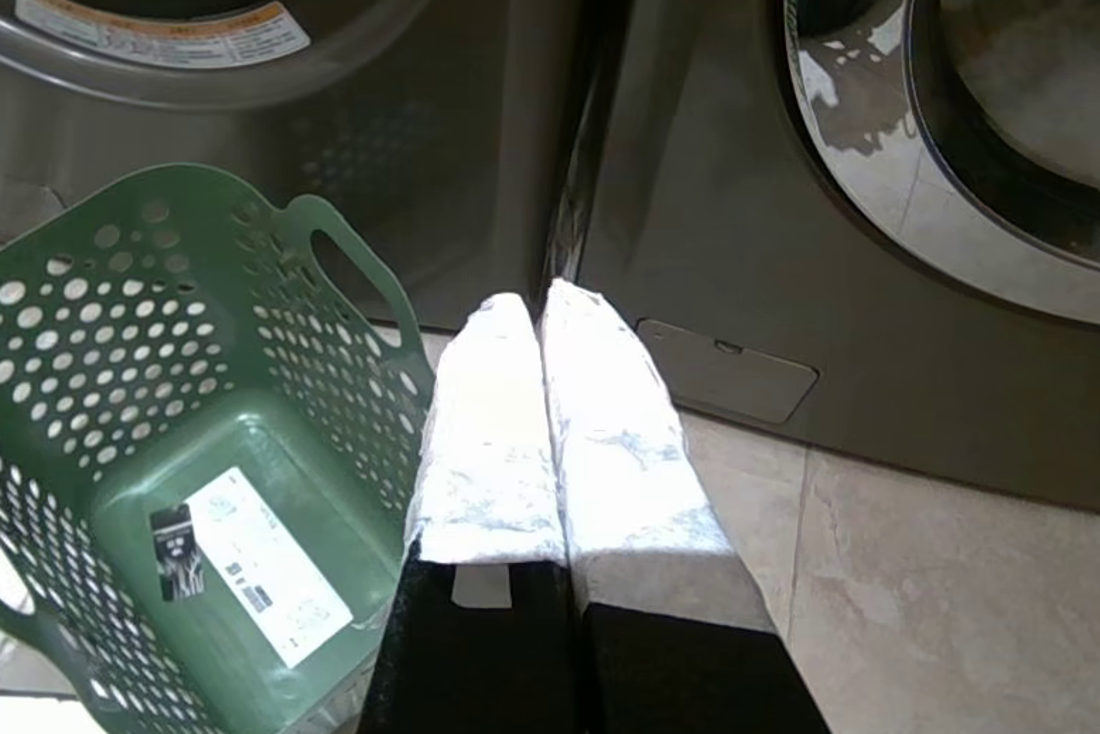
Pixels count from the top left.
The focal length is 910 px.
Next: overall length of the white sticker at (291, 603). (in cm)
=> 19.3 centimetres
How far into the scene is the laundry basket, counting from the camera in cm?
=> 85.2 centimetres
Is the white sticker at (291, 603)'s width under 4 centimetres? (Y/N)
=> N
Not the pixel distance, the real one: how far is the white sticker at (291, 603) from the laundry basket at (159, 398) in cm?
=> 22.8 centimetres
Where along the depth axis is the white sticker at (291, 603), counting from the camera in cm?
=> 83.4 centimetres
